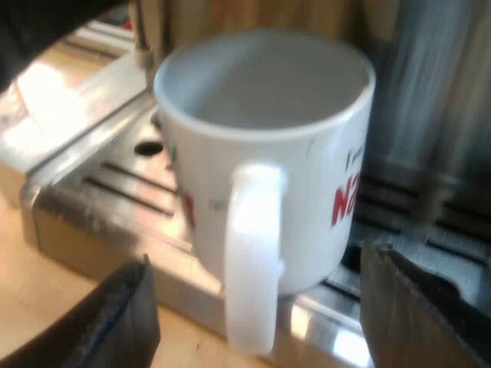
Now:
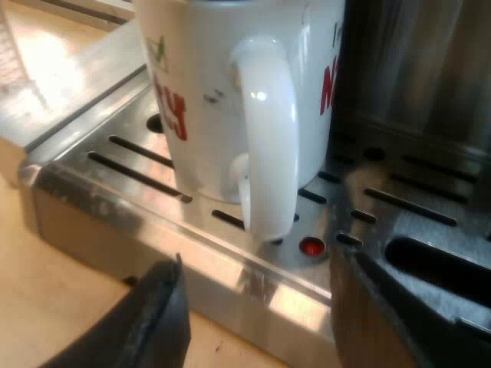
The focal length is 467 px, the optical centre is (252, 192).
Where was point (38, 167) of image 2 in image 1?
[38, 190]
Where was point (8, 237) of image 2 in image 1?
[8, 253]
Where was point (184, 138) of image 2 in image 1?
moved
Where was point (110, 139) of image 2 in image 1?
[104, 162]
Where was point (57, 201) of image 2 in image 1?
[56, 218]
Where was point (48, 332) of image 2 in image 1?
hidden
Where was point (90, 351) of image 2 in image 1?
on the gripper
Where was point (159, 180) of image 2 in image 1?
[150, 200]
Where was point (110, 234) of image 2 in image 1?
[103, 247]
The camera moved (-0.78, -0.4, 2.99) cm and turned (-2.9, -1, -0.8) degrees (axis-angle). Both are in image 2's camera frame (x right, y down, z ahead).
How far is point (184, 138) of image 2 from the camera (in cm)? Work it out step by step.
Same point in image 1: it moved, so can't triangulate
Estimated depth: about 19.2 cm
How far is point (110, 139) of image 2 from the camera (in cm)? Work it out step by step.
Same point in image 1: (104, 162)
Lens distortion: small
Corrected for the turn = (104, 162) rotated by (2.9, 1, 0.8) degrees = (113, 136)
Disparity in x = 113 - 110 = 3 px, too small to triangulate
Estimated depth: about 25.2 cm
